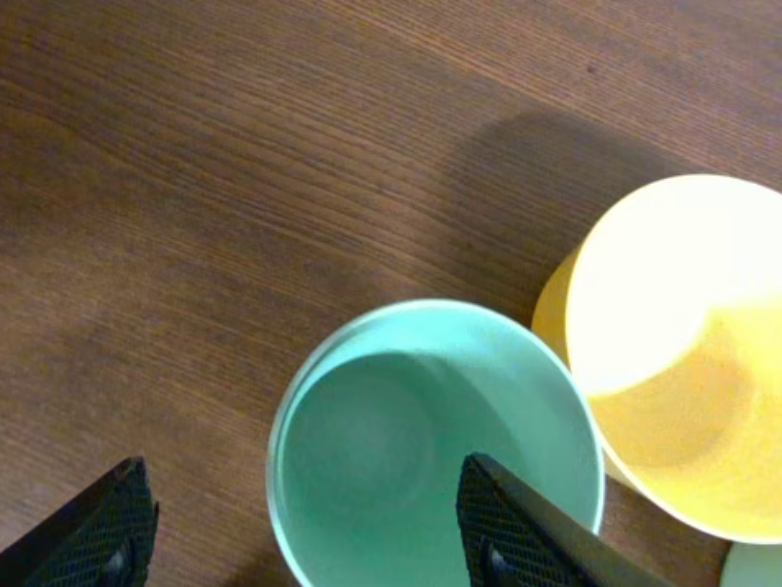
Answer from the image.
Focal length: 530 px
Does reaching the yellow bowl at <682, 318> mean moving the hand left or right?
Right, judging by the image.
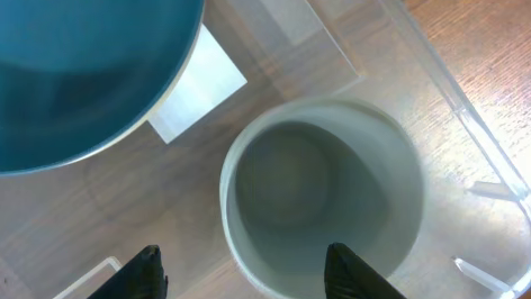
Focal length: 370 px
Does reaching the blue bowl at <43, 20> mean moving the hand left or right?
Left, judging by the image.
